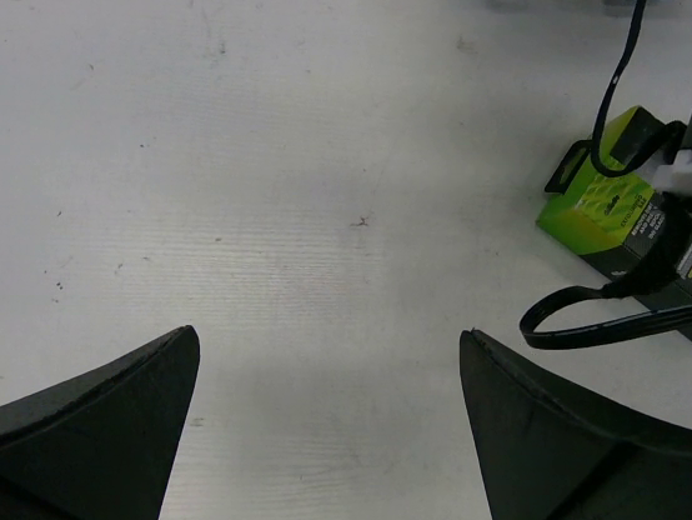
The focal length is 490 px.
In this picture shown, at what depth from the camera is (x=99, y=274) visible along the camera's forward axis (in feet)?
1.139

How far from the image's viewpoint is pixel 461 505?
35.6cm

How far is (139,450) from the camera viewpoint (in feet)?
0.345

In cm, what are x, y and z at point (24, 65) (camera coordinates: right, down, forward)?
(-23.4, -14.1, 35.9)

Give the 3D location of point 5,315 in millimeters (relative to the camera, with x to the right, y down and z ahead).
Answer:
(-236, 39, 336)

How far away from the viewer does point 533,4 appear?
0.417 meters

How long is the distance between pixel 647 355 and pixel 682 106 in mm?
215

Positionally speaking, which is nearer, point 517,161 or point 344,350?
point 344,350

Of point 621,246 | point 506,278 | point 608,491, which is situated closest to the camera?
point 608,491

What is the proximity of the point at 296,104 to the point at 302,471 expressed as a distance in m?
0.273

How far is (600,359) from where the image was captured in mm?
384

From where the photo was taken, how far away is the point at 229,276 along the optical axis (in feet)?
1.174

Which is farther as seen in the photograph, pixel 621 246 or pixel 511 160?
pixel 511 160

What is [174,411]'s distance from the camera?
0.127 metres

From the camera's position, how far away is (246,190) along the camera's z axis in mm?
367

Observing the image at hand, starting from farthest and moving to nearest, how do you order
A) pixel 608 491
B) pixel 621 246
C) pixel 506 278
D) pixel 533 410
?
1. pixel 506 278
2. pixel 621 246
3. pixel 533 410
4. pixel 608 491

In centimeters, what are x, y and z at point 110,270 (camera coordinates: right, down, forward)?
(-16.8, 0.8, 34.8)

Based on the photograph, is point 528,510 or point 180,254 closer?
point 528,510

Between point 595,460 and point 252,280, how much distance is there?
310 millimetres

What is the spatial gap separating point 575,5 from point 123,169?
39.2cm

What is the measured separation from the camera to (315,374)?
35.6cm

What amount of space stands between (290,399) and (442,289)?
140mm

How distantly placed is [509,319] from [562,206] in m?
0.093
